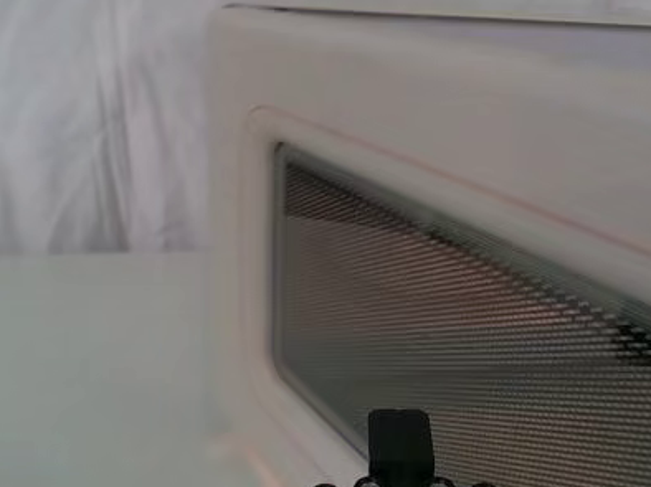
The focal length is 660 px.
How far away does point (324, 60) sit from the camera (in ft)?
0.83

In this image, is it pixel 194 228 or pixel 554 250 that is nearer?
pixel 554 250

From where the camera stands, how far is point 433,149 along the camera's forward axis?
214 mm

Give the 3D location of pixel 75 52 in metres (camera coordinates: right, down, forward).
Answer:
(-0.245, -0.188, 0.639)

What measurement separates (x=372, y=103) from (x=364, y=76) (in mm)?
10

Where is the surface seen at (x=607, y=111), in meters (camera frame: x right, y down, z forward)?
(0.071, -0.033, 0.160)

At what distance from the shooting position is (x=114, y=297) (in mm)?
573

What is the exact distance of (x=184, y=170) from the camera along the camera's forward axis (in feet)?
2.29

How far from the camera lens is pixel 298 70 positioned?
270 millimetres

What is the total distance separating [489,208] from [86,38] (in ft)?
1.82

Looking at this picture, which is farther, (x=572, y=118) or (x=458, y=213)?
(x=458, y=213)

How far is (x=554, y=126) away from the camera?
0.17 meters

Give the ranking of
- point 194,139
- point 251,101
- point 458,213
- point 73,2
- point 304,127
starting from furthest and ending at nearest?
1. point 194,139
2. point 73,2
3. point 251,101
4. point 304,127
5. point 458,213

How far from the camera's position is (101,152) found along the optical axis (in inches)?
26.67

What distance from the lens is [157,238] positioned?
2.356 feet

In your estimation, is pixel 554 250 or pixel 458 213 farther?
pixel 458 213

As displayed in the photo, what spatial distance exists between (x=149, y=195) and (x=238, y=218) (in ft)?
1.26

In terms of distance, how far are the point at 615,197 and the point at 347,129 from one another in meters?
0.11

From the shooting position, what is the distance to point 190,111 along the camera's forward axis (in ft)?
2.21

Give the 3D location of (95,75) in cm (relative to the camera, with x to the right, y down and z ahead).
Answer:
(-22.8, -16.8, 64.9)

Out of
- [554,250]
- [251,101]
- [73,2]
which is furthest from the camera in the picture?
[73,2]

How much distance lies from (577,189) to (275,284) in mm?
188

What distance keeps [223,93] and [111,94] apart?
37.9 cm
